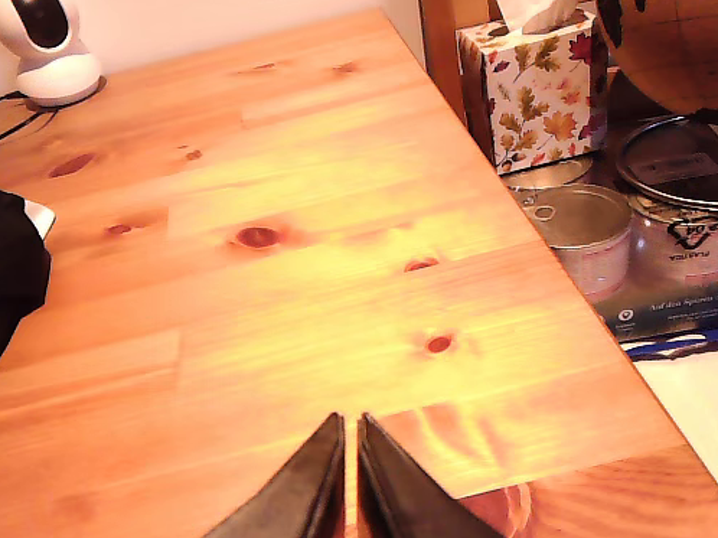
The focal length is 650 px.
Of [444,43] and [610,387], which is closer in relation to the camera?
[610,387]

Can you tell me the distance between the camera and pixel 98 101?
0.684 m

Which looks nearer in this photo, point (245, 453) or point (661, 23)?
point (245, 453)

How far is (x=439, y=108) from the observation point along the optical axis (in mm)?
529

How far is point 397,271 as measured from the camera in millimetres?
372

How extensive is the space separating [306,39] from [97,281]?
16.34 inches

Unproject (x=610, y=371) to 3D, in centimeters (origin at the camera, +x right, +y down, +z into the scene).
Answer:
(11.0, 4.5, 29.0)

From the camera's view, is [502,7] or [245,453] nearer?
[245,453]

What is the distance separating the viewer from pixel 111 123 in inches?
24.81

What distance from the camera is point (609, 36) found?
0.574 meters

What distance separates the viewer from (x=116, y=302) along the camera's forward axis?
1.299ft

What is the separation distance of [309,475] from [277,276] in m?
0.302

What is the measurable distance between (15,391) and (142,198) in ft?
0.636

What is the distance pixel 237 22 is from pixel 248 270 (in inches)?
17.97

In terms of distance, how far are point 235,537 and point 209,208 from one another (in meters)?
0.412

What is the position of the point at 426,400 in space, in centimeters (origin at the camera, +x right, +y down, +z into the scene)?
(3.0, 5.9, 29.5)

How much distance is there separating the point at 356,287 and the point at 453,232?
70mm

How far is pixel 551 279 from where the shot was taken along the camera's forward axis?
1.133 feet

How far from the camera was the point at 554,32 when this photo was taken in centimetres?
64.0

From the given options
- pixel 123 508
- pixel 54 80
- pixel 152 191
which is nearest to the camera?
pixel 123 508

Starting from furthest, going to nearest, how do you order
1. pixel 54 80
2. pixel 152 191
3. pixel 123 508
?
1. pixel 54 80
2. pixel 152 191
3. pixel 123 508

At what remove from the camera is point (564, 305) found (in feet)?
1.076

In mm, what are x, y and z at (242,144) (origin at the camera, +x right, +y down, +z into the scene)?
(-95, -102, 541)
